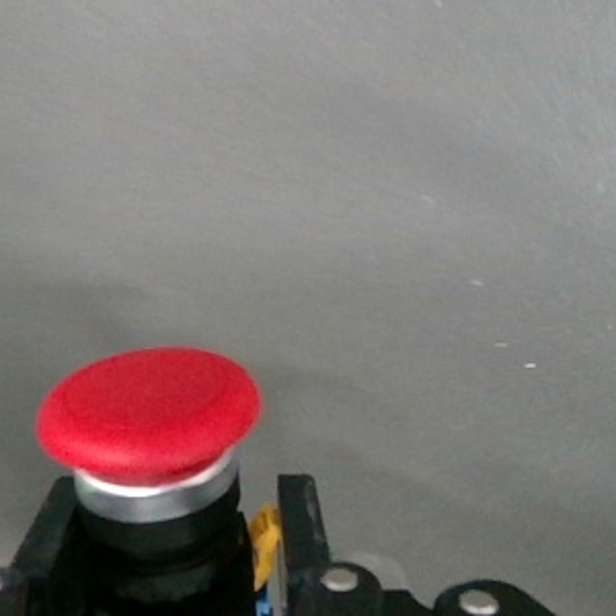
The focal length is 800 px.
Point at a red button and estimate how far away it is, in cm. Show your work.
Position in the image: (144, 415)
Opposite edges: (40, 415), (257, 415)
Apparent span = 257 - 40 = 217 px
True span: about 3.7 cm
Depth = focal length * true span / apparent span = 800 * 3.7 / 217 = 13.6 cm
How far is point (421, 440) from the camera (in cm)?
19.8
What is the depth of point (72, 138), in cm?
18.6
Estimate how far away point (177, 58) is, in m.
0.18
